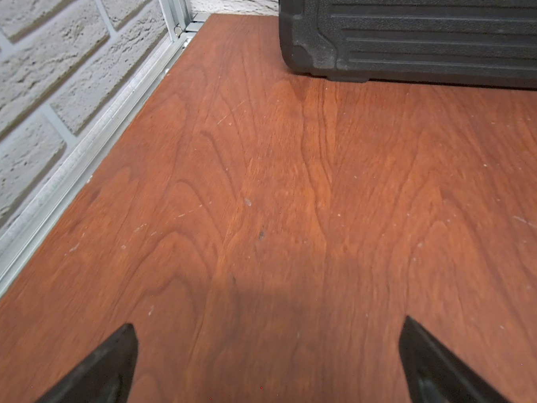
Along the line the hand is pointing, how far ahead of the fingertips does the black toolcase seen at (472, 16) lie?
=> 17.1cm.
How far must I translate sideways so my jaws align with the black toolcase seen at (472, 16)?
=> 15.4cm to the right.
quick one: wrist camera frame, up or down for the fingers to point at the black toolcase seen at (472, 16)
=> Up.
